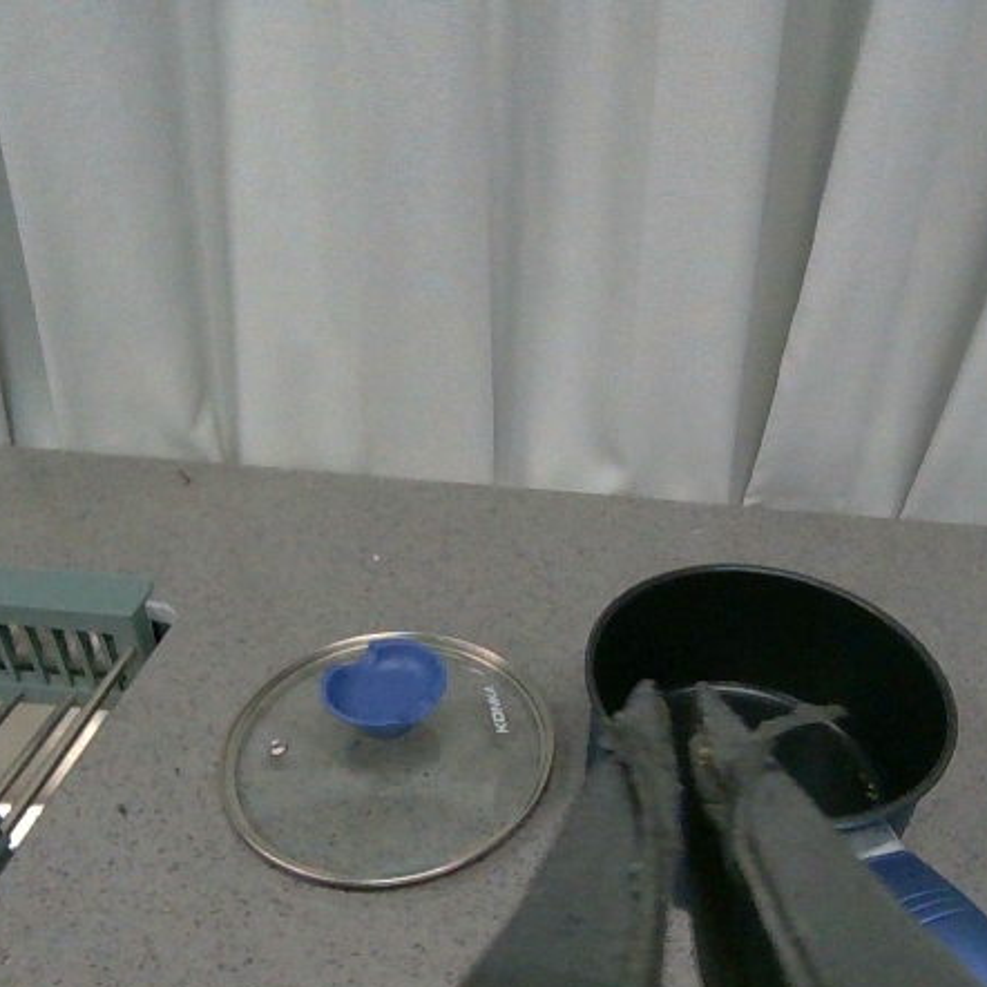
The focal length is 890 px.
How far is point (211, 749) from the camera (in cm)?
47.4
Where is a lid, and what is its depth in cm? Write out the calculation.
Position in the image: (367, 782)
Opposite edges: (221, 778), (551, 741)
Apparent size = √((551 - 221)² + (778 - 741)²) = 332 px
Physical size ≈ 17.0 cm
Depth = focal length · physical size / apparent size = 890 · 17.0 / 332 = 45.6 cm
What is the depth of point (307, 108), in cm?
57.0
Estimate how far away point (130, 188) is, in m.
0.600
